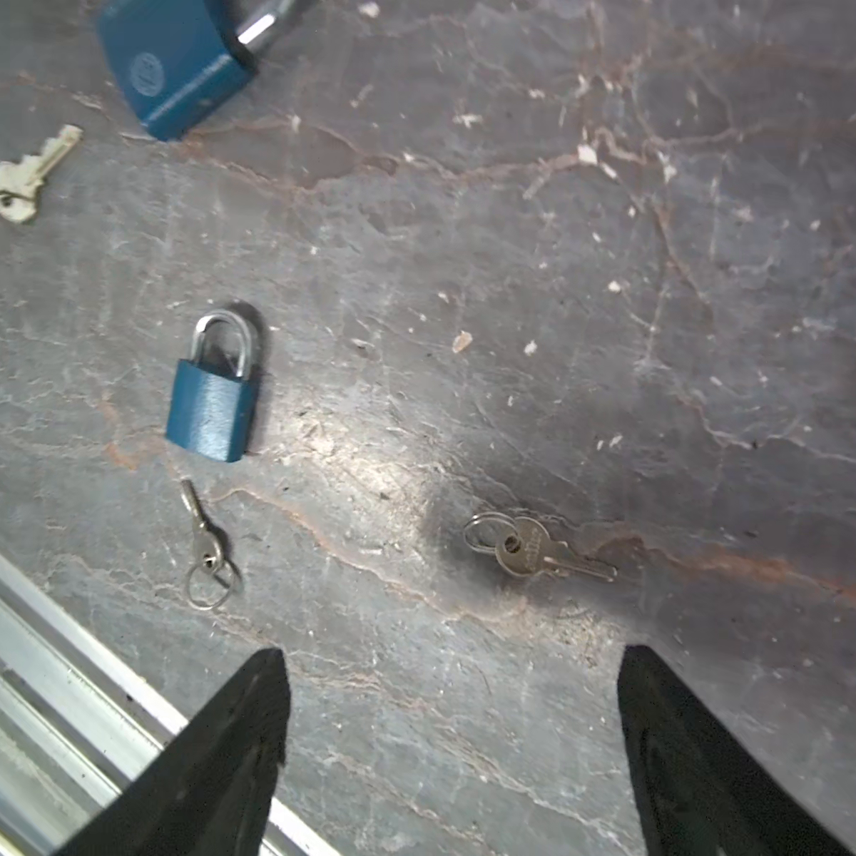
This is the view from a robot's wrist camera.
Would a leftward swipe starting at the key @ (538, 551), as seen by the camera, head toward the small blue padlock @ (215, 393)?
Yes
Splitting the image with a vertical line between the small blue padlock @ (215, 393) and the key @ (538, 551), is the key @ (538, 551) in the left or right part?
Right
If y counts upward from the bottom of the image, does max(y of the key @ (538, 551), y of the small blue padlock @ (215, 393)) equal the y of the key @ (538, 551)?
No
